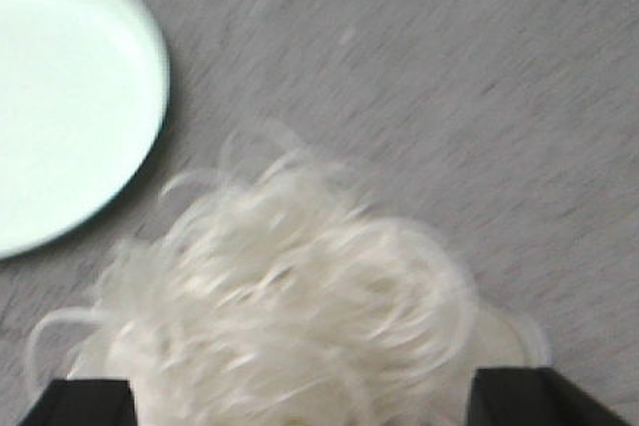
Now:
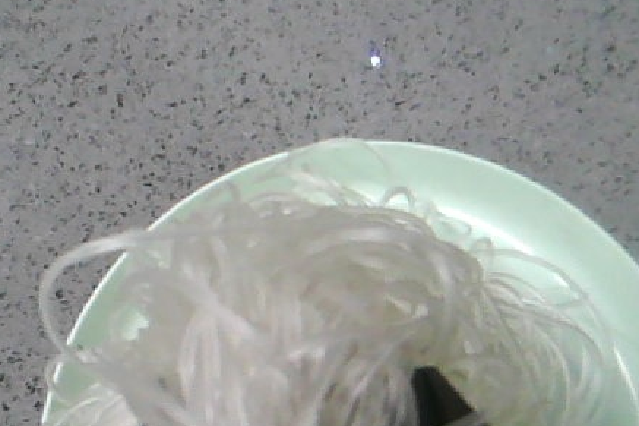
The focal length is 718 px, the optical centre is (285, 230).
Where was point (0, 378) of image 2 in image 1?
out of view
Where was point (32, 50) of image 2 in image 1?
out of view
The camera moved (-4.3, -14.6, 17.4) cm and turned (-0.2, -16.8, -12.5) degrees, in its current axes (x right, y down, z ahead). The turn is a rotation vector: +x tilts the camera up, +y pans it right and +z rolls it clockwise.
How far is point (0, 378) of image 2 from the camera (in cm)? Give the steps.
Same point in image 1: out of view, so can't triangulate
Estimated depth ~ 24.3 cm
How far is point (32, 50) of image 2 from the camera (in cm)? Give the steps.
Same point in image 1: out of view, so can't triangulate
Estimated depth ~ 30.1 cm
